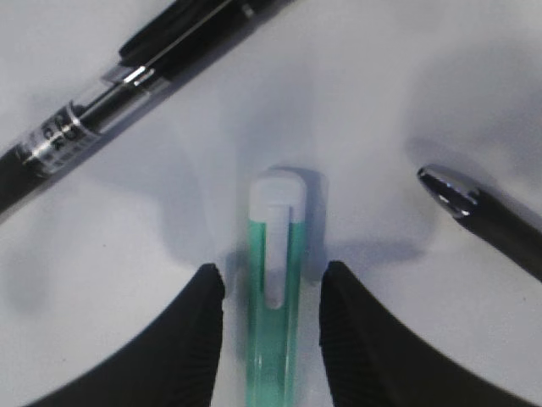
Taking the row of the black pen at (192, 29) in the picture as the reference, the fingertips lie below it.
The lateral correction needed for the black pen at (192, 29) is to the left.
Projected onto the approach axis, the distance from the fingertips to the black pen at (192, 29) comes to 9 millimeters.
